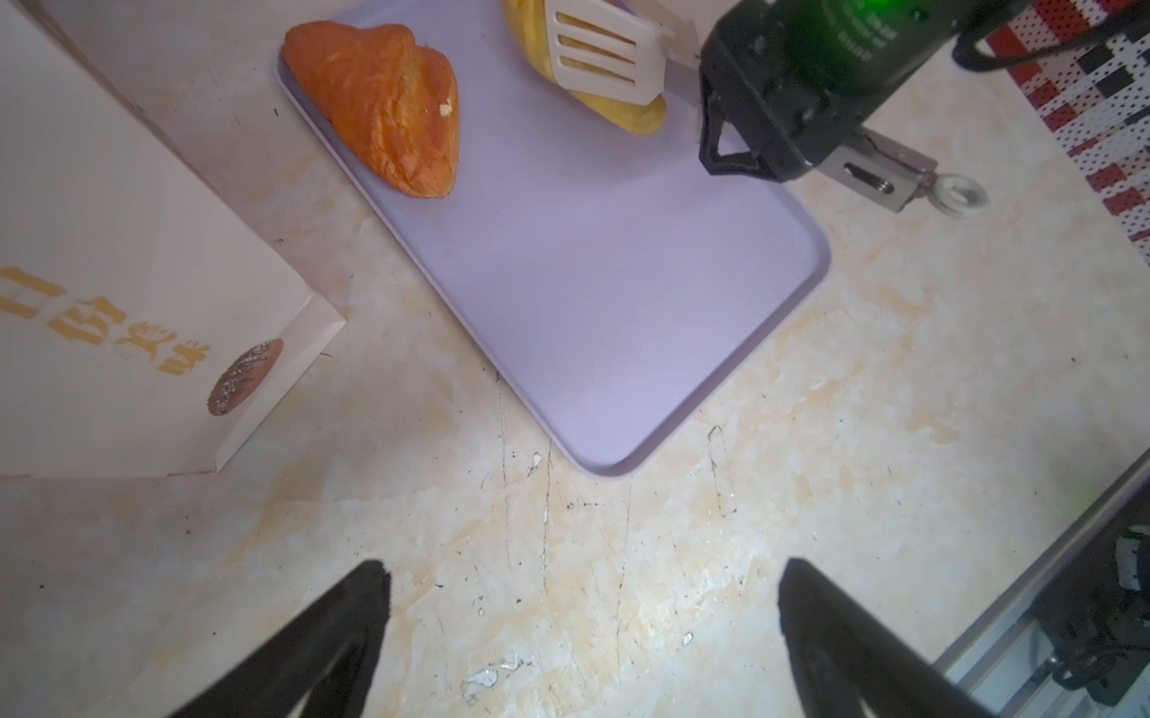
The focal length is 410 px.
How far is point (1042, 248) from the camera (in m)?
0.380
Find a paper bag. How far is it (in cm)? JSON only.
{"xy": [112, 248], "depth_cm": 12.7}
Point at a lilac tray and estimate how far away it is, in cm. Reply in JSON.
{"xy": [592, 280], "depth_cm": 29.6}
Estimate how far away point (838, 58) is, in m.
0.146
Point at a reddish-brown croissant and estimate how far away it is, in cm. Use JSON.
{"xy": [385, 106], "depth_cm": 25.7}
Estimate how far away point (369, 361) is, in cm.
26.3
